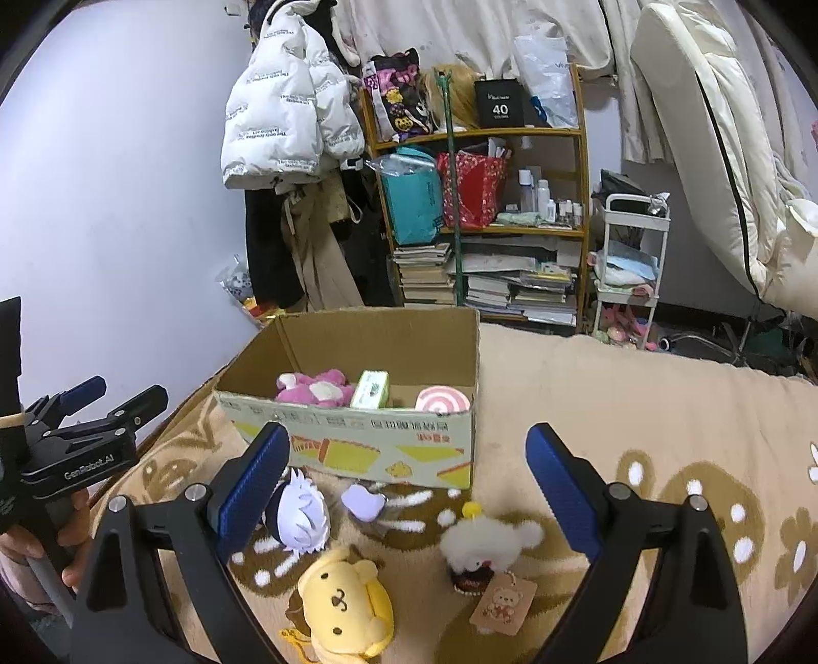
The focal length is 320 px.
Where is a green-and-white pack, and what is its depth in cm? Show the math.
Position in the image: (371, 390)
Edges: (356, 389), (388, 391)
Span in pixels = sqrt((388 - 356)**2 + (391 - 389)**2) = 32 px
True span ~ 3.1 cm
Distance from the camera = focal length * true span / span in pixels = 320 * 3.1 / 32 = 31.0 cm
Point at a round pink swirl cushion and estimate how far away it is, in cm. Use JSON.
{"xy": [442, 401], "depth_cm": 29.1}
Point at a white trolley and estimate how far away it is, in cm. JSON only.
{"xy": [634, 255], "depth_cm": 78.2}
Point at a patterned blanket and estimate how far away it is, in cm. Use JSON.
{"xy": [639, 408], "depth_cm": 29.6}
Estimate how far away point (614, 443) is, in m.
0.270
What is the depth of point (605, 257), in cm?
71.5
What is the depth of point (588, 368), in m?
0.374
